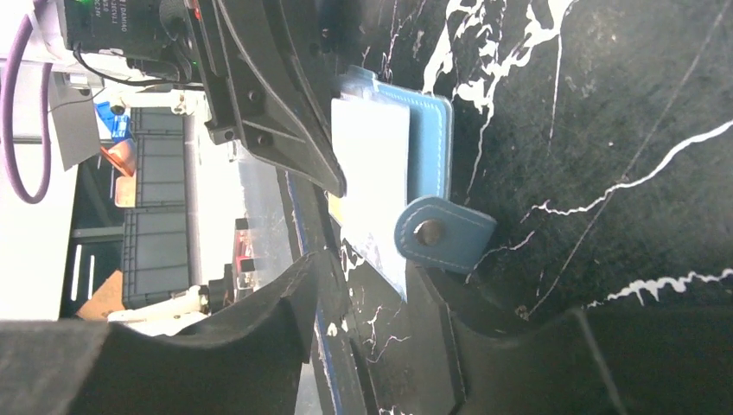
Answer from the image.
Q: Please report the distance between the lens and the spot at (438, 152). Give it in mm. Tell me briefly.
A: The depth of the spot at (438, 152) is 131 mm.
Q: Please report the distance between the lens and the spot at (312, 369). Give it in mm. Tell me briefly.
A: The depth of the spot at (312, 369) is 404 mm.
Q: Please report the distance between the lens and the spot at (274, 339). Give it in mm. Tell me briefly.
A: The depth of the spot at (274, 339) is 78 mm.
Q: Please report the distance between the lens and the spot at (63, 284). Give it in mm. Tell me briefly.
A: The depth of the spot at (63, 284) is 2255 mm.
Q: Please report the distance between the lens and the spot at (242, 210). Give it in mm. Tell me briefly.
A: The depth of the spot at (242, 210) is 988 mm.
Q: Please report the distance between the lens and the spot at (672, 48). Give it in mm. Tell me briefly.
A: The depth of the spot at (672, 48) is 87 mm.
